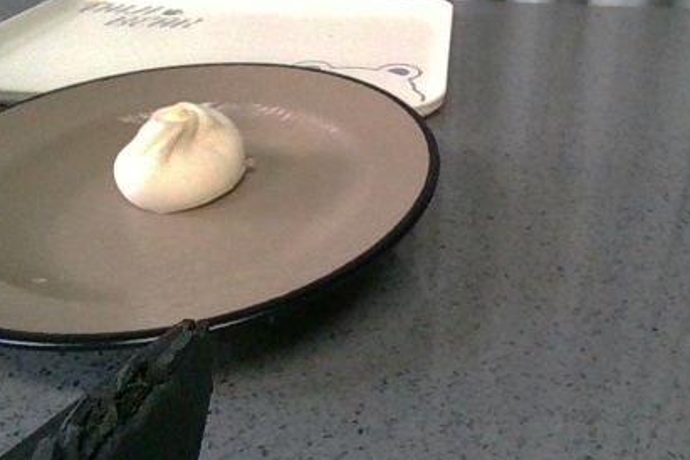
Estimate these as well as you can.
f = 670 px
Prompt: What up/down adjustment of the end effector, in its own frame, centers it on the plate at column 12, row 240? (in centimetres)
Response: The gripper should go 8.5 cm down.

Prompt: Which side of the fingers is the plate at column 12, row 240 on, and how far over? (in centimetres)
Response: Probably 17.4 cm left.

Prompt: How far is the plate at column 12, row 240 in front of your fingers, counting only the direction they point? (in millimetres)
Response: 150 mm forward.

